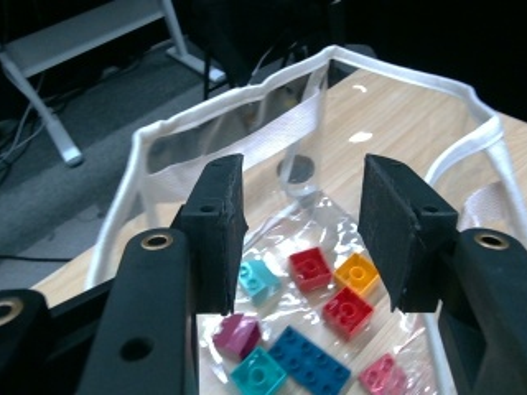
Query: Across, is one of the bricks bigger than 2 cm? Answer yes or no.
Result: yes
